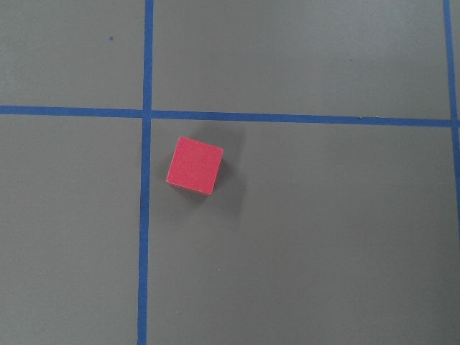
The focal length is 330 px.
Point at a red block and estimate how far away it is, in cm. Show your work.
Position in the image: (195, 163)
Endpoints: (188, 188), (201, 142)
Span in pixels = sqrt((201 - 188)^2 + (188 - 142)^2) = 48 px
Physical span: about 5.1 cm
Distance from the camera = focal length * physical span / span in pixels = 330 * 5.1 / 48 = 35.1 cm
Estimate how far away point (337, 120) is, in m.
0.428
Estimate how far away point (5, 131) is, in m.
0.380
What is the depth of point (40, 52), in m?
0.392
